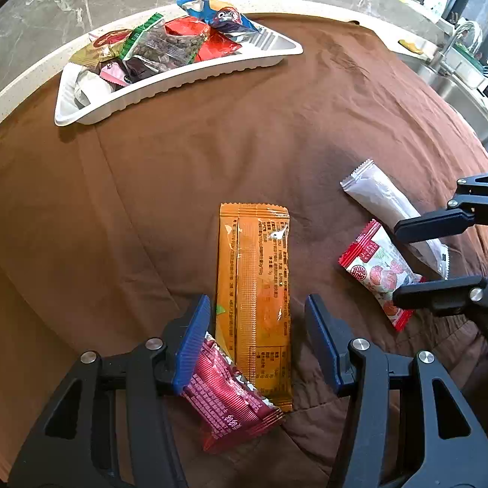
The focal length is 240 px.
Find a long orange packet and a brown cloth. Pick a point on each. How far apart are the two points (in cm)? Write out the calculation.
Long orange packet: pixel (252, 300), depth ≈ 14.0 cm
Brown cloth: pixel (91, 228), depth ≈ 14.9 cm
Gap in the image plane ≈ 13.4 cm
Depth gap = 14.9 - 14.0 = 0.9 cm
Total distance = sqrt(gap in the image plane^2 + depth gap^2) = sqrt(13.4^2 + 0.9^2) = 13.4 cm
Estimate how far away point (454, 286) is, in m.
0.086
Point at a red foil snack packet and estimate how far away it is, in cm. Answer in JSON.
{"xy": [371, 259], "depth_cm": 14.7}
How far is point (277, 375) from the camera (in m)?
0.126
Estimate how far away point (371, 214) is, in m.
0.174
